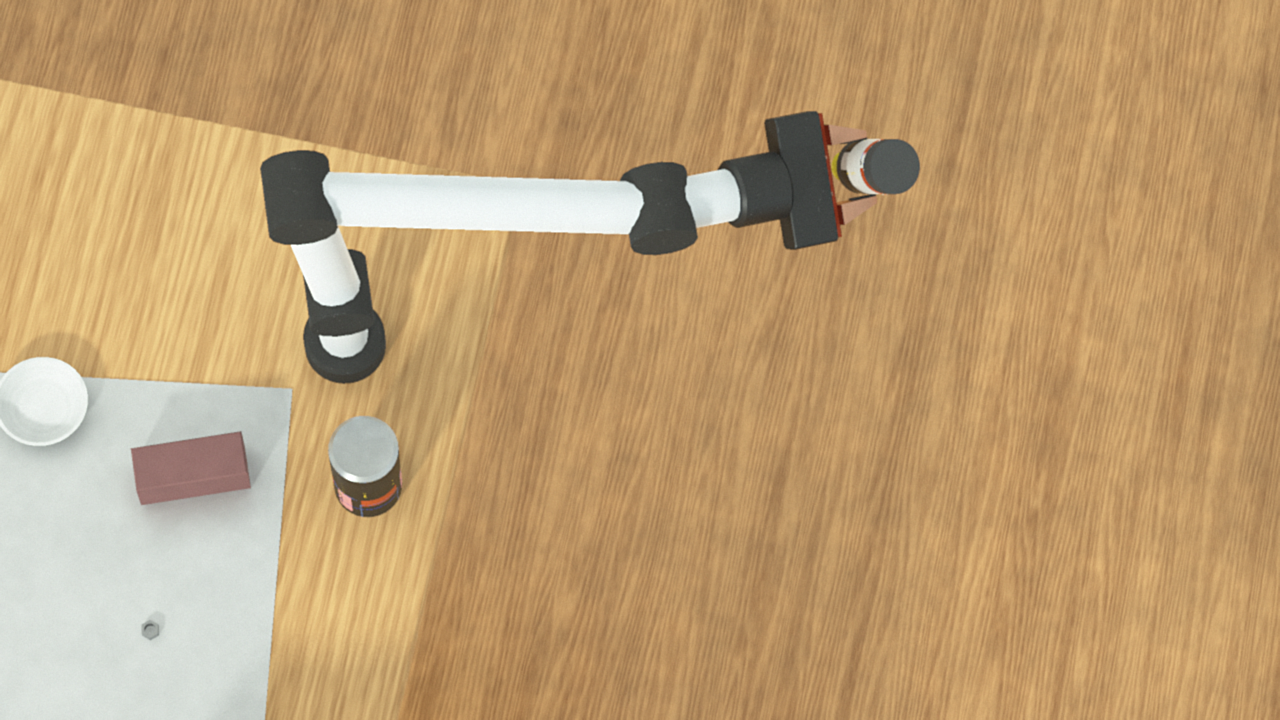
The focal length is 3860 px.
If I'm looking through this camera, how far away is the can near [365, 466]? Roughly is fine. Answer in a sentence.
The depth is 3.6 m.
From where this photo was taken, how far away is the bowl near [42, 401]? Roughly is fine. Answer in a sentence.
Its depth is about 3.8 m.
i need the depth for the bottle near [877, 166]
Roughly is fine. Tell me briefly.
About 3.5 m.
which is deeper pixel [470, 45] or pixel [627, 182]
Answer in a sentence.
The farther one is pixel [470, 45].
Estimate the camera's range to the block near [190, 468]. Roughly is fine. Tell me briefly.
Somewhere near 3.7 m.
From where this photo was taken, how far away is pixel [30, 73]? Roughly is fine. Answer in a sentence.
It's roughly 4.8 m from the lens.
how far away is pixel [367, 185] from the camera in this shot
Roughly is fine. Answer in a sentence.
It's about 3.4 m away.
